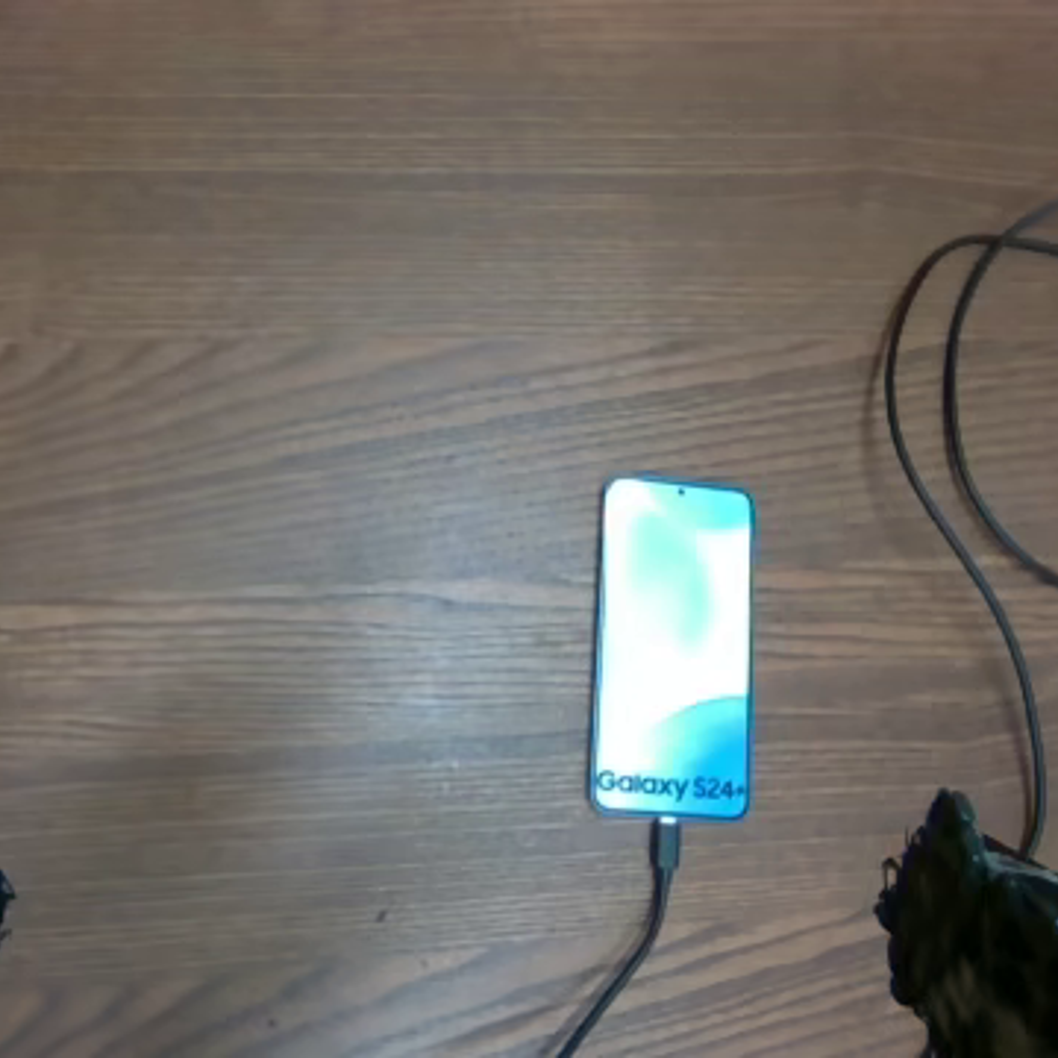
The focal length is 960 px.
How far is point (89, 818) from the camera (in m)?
0.41
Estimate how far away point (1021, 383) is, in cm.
51.9
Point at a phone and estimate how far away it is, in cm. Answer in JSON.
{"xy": [674, 686], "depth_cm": 44.8}
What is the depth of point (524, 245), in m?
0.49
